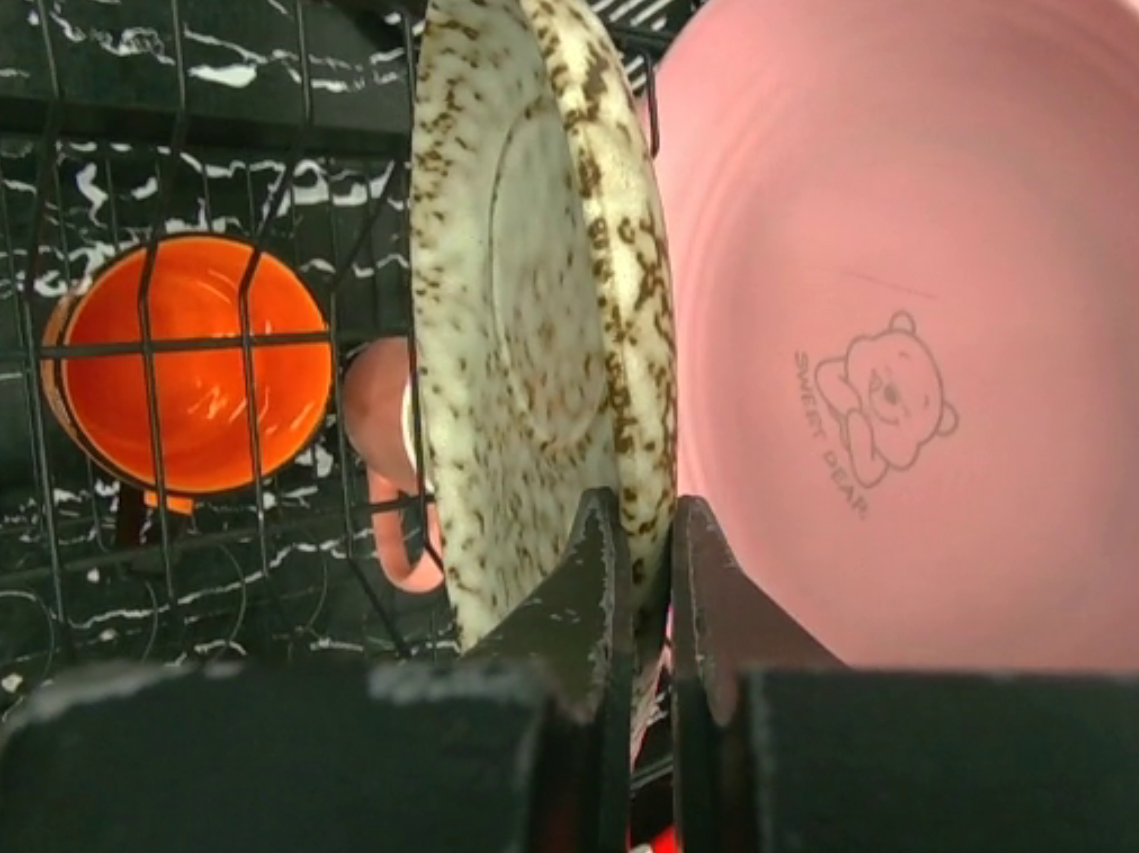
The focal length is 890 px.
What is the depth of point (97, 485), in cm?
37.0
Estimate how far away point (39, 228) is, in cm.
27.4
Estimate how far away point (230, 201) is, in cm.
39.8
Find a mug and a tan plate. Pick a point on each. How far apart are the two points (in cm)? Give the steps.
Mug: pixel (106, 320), depth ≈ 27.5 cm
Tan plate: pixel (536, 226), depth ≈ 17.3 cm
Difference in the image plane ≈ 15.1 cm
Depth difference = 27.5 - 17.3 = 10.2 cm
Distance = √(difference in the image plane² + depth difference²) = √(15.1² + 10.2²) = 18.2 cm
